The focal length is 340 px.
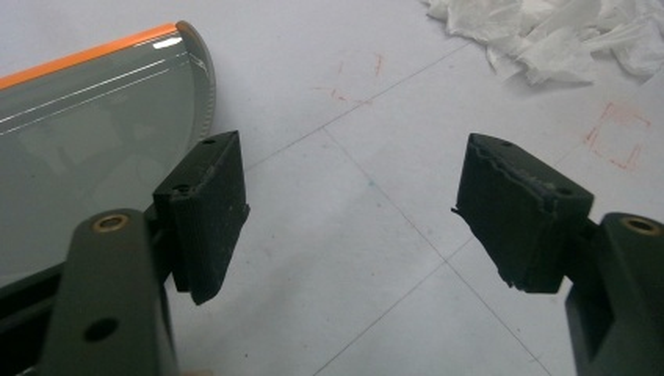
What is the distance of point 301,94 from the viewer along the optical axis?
0.196 metres

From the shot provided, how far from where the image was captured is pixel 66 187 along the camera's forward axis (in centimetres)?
16.0

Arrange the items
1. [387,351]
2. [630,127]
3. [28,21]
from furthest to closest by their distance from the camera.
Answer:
[28,21], [630,127], [387,351]

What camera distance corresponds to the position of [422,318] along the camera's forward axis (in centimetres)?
14.0

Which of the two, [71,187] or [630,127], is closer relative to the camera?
[71,187]

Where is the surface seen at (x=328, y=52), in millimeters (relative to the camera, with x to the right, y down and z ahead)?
(-3, -86, 215)

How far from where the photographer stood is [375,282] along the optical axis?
0.146m

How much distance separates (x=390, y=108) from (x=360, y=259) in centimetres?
9.1

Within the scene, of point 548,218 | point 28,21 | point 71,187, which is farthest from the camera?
point 28,21

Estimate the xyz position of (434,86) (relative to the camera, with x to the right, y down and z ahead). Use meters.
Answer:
(0.062, -0.061, 0.204)

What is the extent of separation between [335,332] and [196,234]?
0.269 ft

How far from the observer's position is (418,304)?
143mm

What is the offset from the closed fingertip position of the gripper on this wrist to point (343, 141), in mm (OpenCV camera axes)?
(1, -20, 74)

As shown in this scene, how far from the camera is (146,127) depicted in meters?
0.179

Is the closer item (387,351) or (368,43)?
(387,351)

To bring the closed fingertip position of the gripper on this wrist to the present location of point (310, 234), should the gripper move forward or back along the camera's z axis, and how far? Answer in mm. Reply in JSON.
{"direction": "forward", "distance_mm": 48}

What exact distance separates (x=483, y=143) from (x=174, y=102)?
16.3 cm

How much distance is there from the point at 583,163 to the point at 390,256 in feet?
0.393

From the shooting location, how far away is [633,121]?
0.641 feet

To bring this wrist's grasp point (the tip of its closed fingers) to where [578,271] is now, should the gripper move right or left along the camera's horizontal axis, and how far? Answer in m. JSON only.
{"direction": "right", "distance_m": 0.047}

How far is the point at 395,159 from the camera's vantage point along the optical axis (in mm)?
178

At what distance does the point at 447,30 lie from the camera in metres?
0.229

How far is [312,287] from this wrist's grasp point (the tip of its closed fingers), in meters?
0.061

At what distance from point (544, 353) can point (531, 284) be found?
81 mm

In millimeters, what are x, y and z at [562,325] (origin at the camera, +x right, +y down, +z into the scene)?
(97, 58, 142)

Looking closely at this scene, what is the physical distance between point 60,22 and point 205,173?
0.220 meters
